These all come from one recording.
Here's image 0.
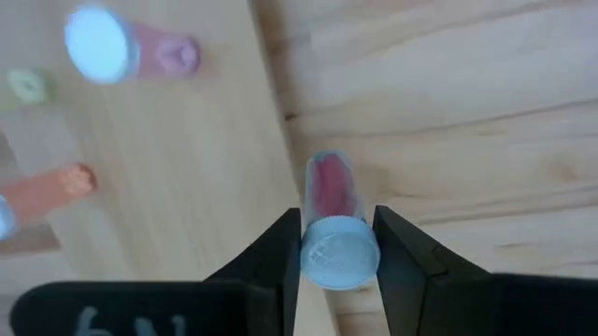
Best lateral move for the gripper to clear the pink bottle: right.
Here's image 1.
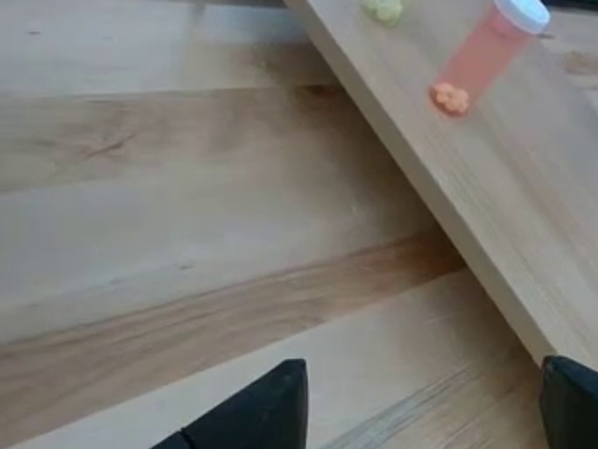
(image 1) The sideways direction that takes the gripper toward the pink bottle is right.
